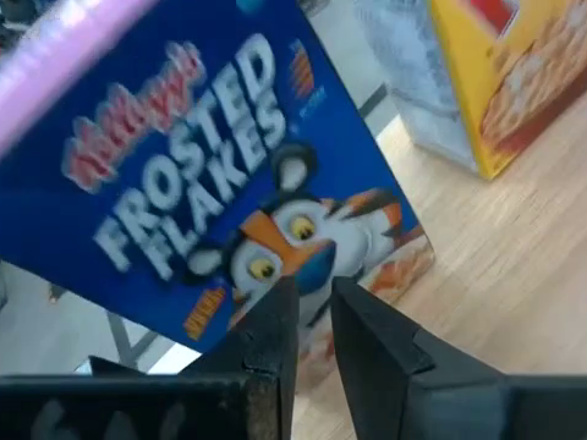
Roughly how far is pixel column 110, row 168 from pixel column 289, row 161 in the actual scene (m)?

About 0.04 meters

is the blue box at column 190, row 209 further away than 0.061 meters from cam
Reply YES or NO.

YES

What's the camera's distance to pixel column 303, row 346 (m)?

About 0.12 meters

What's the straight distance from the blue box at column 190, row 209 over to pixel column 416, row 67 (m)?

About 0.09 meters

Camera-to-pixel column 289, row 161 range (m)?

About 0.09 meters

